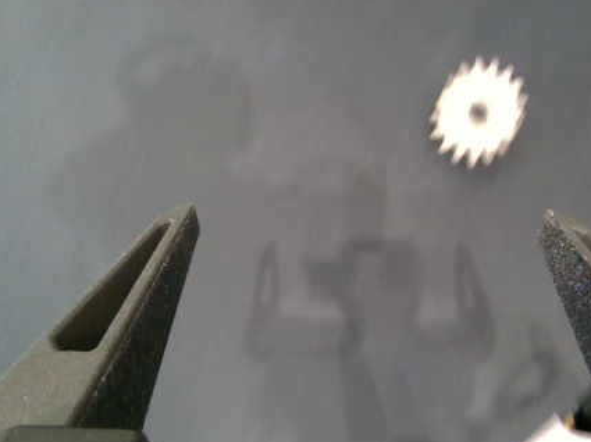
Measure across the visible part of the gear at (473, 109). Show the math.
Real span ≈ 4.0 cm
Opposite edges: (440, 94), (516, 130)
Span in pixels = √((516 − 440)² + (130 − 94)²) = 84 px
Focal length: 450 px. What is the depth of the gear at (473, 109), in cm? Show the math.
Distance from the camera = focal length × real span / span in pixels = 450 × 4.0 / 84 = 21.4 cm
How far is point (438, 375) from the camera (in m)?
0.24
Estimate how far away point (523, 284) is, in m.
0.24
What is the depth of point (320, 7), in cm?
24.2
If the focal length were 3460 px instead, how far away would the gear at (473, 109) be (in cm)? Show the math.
Distance from the camera = focal length × real span / span in pixels = 3460 × 4.0 / 84 = 164.8 cm
